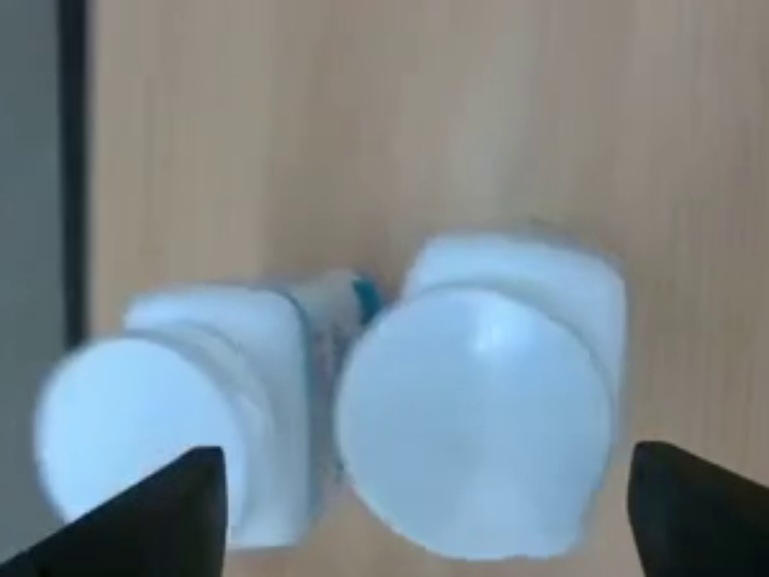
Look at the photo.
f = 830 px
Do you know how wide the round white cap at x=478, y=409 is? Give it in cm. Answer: 3.9 centimetres.
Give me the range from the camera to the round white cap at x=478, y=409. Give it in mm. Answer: 117 millimetres.
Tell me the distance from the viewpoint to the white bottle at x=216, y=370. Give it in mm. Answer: 127 millimetres.
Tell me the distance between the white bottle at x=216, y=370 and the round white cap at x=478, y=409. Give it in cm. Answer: 4.0 centimetres.
